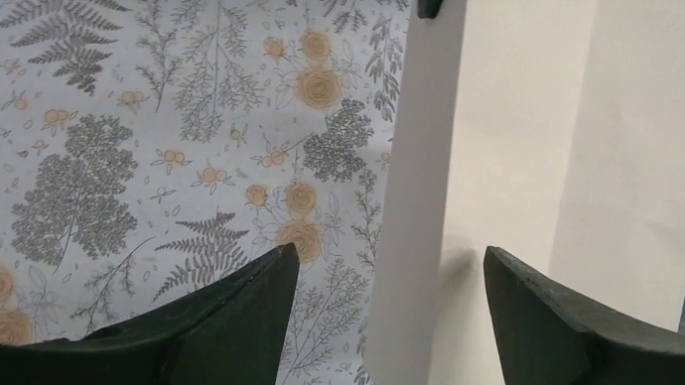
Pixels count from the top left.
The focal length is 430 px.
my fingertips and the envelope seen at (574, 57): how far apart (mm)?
109 millimeters
